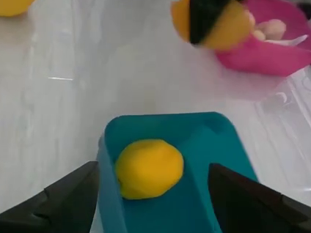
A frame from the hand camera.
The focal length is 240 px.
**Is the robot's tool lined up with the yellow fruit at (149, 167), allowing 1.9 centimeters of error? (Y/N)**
N

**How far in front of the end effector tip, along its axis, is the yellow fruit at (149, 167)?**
roughly 64 millimeters

